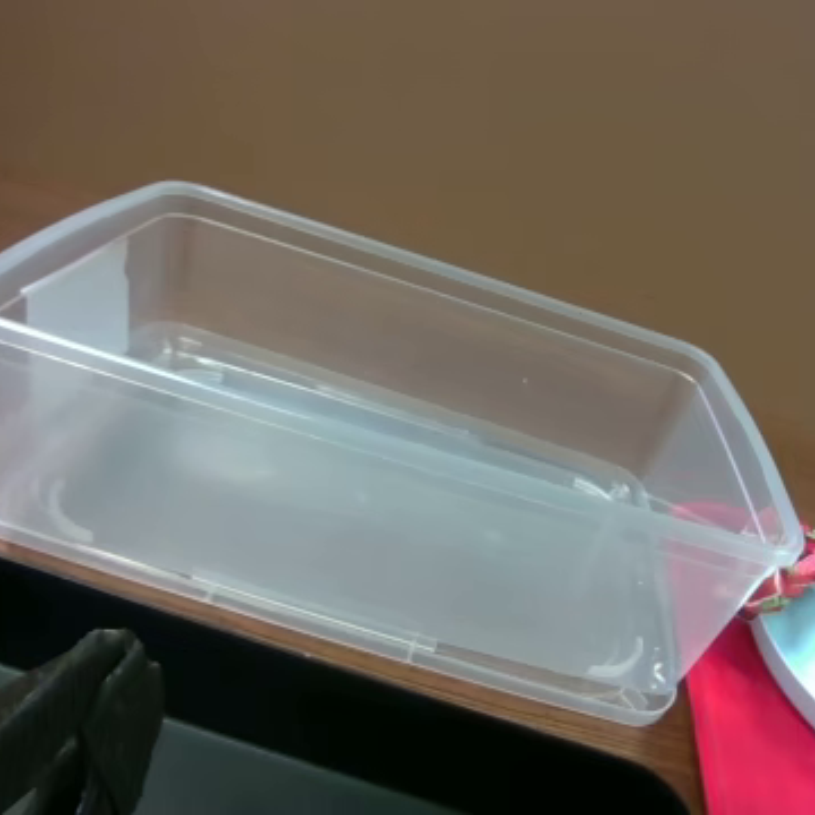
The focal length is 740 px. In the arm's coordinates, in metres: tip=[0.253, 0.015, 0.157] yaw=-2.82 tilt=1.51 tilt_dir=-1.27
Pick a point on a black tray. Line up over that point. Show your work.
Black tray: pixel (295, 736)
Going straight down, the gripper lands: below the image
Gap right in the image ≈ -0.023 m
Gap up in the image ≈ 0.093 m
Image right, in the arm's axes = (cos(yaw), sin(yaw)) = (cos(-2.82), sin(-2.82)) = (-0.949, -0.316)
Image up, in the arm's axes = (-sin(yaw), cos(yaw)) = (0.316, -0.949)
Move = gap right × image right + gap up × image up = -0.023 × (-0.949, -0.316) + 0.093 × (0.316, -0.949) = (0.051, -0.081) m
Goal = tip + move = (0.253, 0.015) + (0.051, -0.081) = (0.304, -0.066) m
Distance to move = √(0.051² + (-0.081)²) = 0.096 m
Lined up before moving (within 0.02 m)? 0.096 ≥ 0.02, so no
